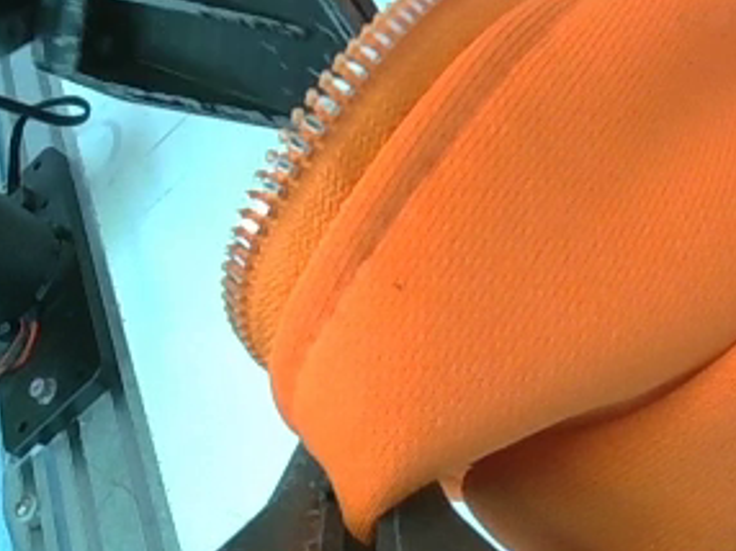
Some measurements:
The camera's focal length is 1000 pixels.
What distance is there between pixel (32, 539) and pixel (570, 547)?
A) 177 millimetres
B) 535 millimetres
C) 256 millimetres
D) 370 millimetres
D)
What distance separates pixel (570, 547) from the camera?
A) 123 millimetres
B) 59 millimetres
A)
Distance from camera to pixel (500, 52): does it exceed 300 millimetres?
A) No
B) Yes
A)
camera to pixel (250, 39) longer than camera to pixel (32, 539)?
A) No
B) Yes
A)
So which is further, pixel (369, 511) or pixel (42, 220)?
A) pixel (369, 511)
B) pixel (42, 220)
B)
